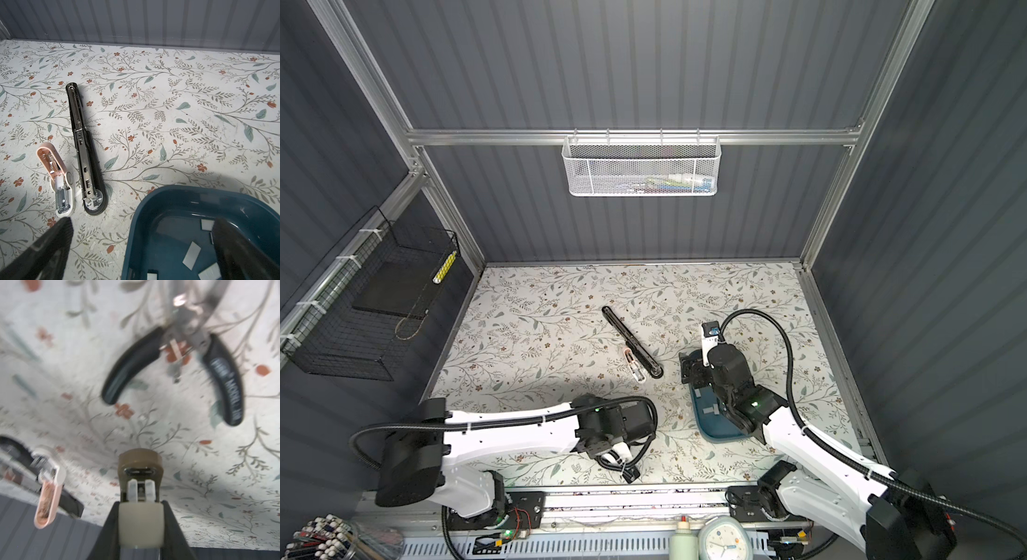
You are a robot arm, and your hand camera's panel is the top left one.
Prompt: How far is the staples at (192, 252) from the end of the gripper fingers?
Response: 151 mm

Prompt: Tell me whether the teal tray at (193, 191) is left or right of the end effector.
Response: right

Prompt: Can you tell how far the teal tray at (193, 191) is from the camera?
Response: 184 mm

